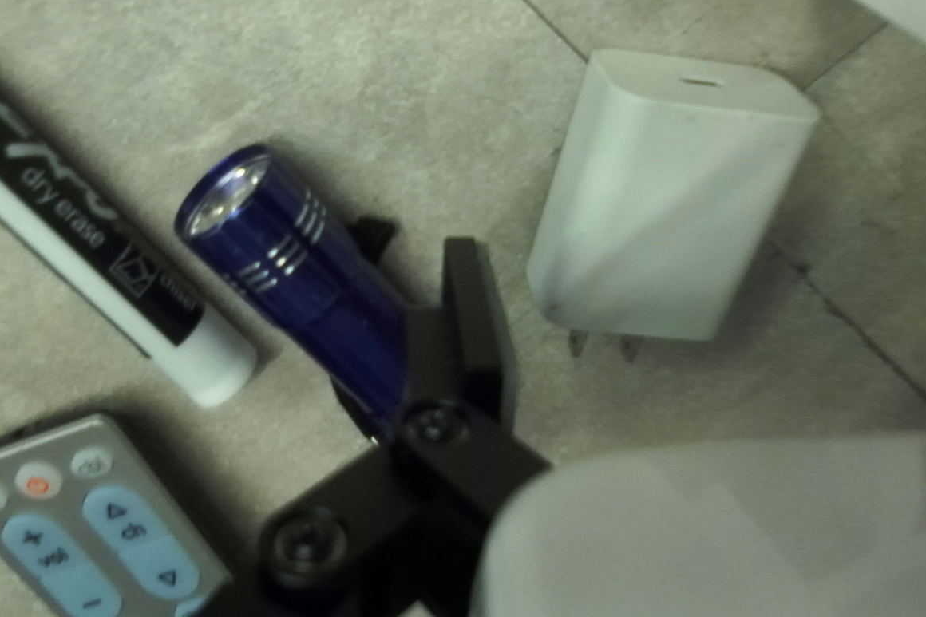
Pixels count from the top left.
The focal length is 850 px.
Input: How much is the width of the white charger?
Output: roughly 4 cm
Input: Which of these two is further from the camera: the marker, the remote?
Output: the remote
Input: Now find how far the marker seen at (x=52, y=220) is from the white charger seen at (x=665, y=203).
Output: roughly 12 cm
